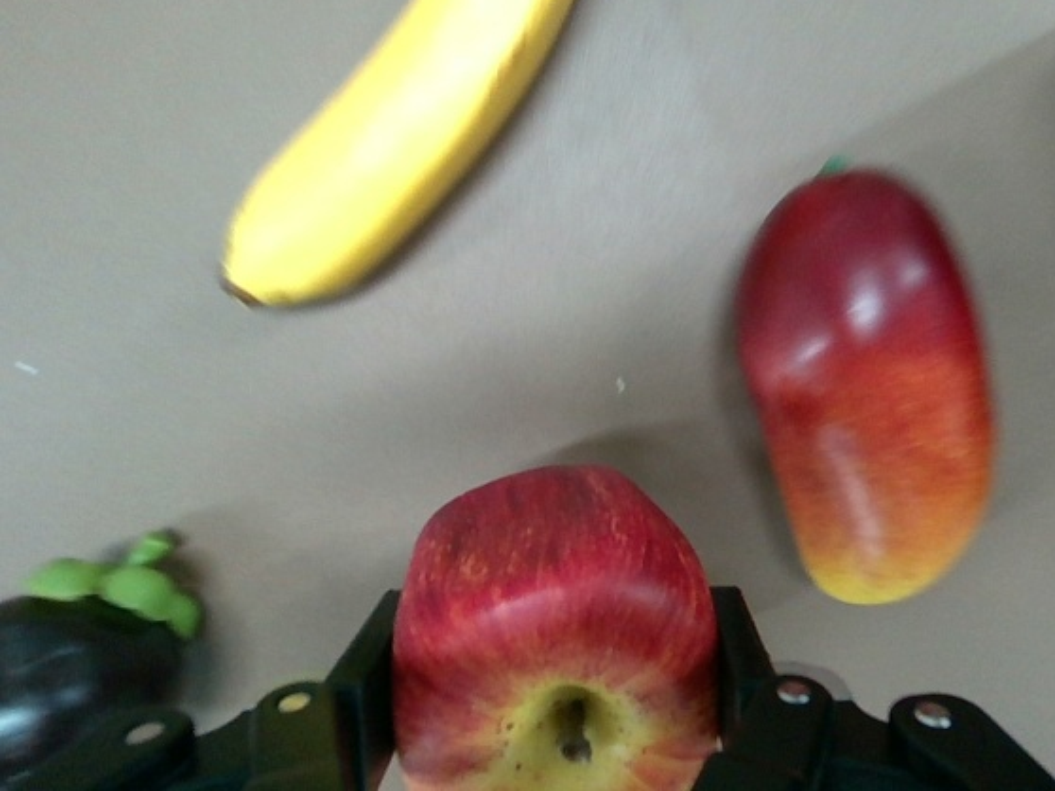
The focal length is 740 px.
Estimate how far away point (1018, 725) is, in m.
0.253
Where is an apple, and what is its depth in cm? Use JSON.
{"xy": [556, 650], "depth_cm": 12.8}
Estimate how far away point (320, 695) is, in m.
0.116
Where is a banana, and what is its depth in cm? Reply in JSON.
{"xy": [367, 167], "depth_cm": 18.5}
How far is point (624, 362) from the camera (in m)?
0.230
